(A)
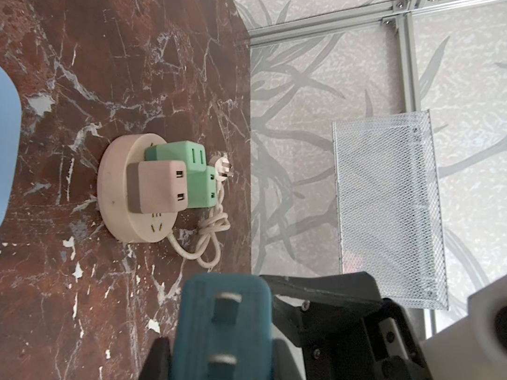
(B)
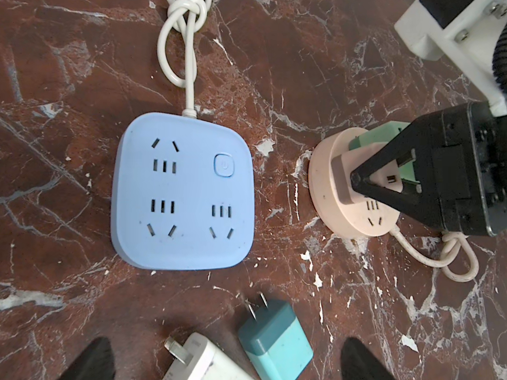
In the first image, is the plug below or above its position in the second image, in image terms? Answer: above
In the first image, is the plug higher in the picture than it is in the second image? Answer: yes
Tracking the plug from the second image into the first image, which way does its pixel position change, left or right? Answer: left
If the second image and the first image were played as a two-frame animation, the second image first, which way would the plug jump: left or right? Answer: left
